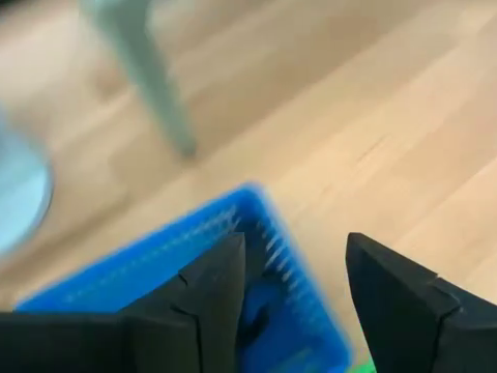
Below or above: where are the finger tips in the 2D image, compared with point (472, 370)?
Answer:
above
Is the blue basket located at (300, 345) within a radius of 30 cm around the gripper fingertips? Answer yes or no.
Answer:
yes
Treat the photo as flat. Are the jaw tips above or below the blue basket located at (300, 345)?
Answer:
above
